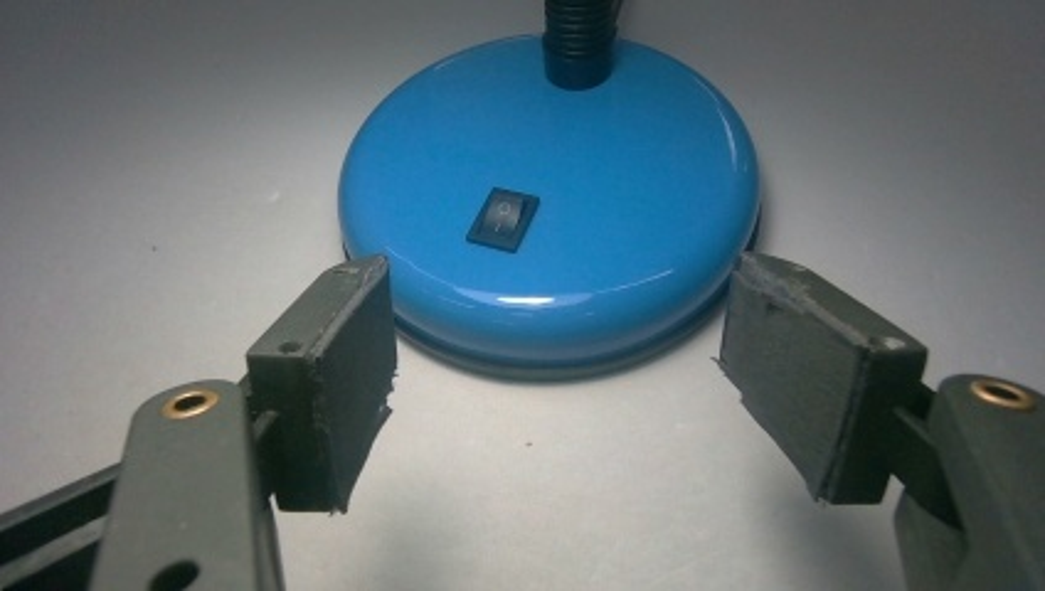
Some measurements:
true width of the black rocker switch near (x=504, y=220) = 0.6 inches
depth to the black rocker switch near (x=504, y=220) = 6.1 inches
